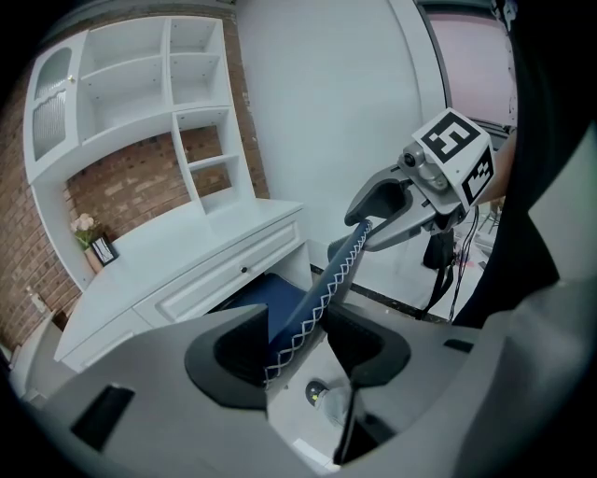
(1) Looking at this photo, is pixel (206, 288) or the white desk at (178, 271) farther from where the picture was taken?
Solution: Pixel (206, 288).
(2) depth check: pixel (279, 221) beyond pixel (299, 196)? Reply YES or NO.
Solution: NO.
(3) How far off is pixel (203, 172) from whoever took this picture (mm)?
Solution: 767 mm.
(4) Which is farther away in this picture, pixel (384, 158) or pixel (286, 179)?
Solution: Pixel (286, 179).
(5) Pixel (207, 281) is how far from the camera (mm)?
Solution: 334 mm.
